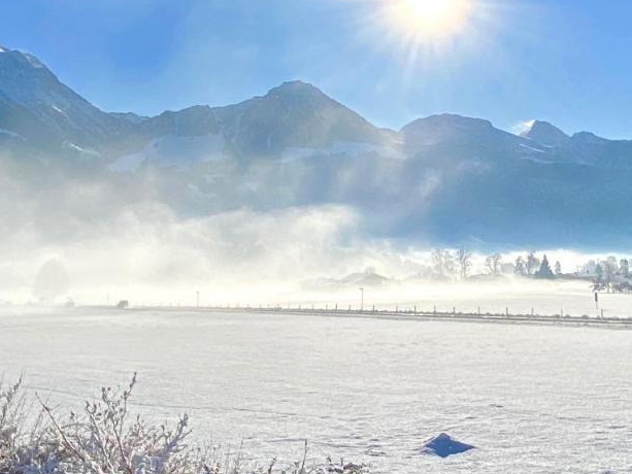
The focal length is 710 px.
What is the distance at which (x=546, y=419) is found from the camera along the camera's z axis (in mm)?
17467

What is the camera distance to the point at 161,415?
19.9 m

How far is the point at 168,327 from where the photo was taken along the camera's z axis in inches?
2619

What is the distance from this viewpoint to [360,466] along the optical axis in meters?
7.99

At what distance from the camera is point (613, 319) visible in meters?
50.7

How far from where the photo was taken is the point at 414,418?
18432mm

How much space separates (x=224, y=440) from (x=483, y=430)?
6065 mm

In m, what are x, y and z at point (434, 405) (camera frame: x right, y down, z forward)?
(3.51, 4.96, 20.42)

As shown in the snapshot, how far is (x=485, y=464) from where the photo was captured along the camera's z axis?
43.3 ft

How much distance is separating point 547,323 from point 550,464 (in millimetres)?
43019

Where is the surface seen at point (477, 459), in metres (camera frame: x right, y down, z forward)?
(3.21, 4.39, 13.65)

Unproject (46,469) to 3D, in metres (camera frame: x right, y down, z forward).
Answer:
(-4.05, 3.54, 10.96)

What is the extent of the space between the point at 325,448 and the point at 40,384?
15.8 m

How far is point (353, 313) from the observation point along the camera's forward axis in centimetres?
7592

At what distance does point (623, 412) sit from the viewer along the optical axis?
17.9 metres
